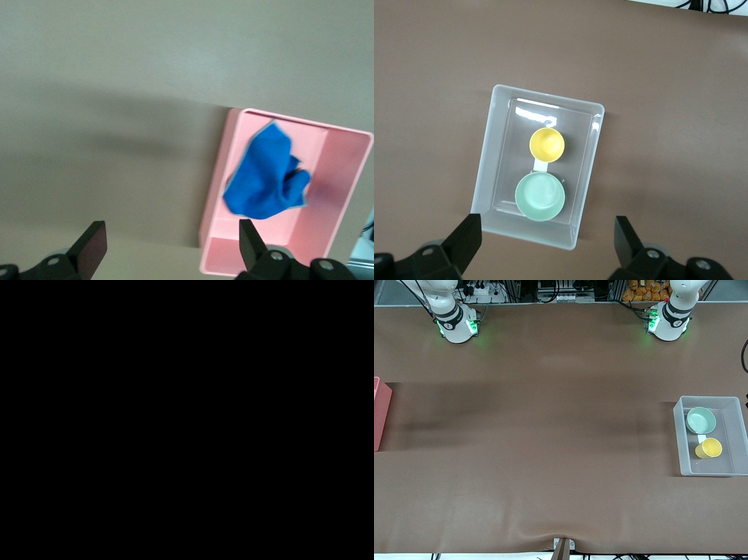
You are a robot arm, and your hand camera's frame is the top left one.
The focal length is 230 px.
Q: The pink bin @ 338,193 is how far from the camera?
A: 43.2 cm
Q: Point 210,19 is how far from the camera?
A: 40.8 cm
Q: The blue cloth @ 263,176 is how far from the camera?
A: 45.4 cm
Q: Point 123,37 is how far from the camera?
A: 40.4 cm
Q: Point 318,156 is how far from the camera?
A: 49.2 cm
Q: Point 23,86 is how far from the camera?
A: 41.1 cm
